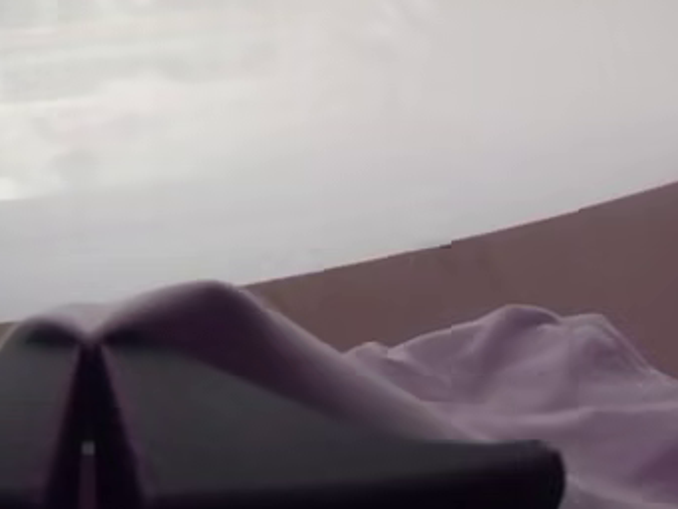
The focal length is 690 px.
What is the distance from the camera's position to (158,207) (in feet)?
2.030

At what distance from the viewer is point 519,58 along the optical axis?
66.8 centimetres

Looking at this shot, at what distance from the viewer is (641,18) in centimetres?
70.7

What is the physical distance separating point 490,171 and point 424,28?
0.239 metres

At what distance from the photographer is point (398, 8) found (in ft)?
1.834

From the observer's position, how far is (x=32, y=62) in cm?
45.4

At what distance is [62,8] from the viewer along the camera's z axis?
0.432m

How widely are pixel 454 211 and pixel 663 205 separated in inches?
12.93

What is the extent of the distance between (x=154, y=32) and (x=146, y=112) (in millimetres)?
75

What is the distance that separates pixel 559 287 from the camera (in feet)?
1.395

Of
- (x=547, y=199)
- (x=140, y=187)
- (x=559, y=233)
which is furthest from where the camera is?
(x=547, y=199)

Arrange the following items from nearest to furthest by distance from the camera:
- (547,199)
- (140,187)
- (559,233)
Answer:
(559,233), (140,187), (547,199)

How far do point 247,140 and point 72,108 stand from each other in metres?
0.161

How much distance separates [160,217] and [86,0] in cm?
24.4

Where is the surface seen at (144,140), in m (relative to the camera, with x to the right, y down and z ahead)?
(-0.163, -0.096, 0.554)

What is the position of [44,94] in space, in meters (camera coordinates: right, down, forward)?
(-0.222, -0.123, 0.479)

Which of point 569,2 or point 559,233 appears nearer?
point 559,233

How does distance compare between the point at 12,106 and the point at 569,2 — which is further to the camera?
the point at 569,2

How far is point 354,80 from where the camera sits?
59.8cm

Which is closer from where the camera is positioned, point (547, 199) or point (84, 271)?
point (84, 271)

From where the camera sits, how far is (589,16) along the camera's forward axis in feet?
2.188

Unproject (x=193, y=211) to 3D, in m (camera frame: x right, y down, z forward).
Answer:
(-0.138, -0.041, 0.641)

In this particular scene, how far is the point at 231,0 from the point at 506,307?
0.297m
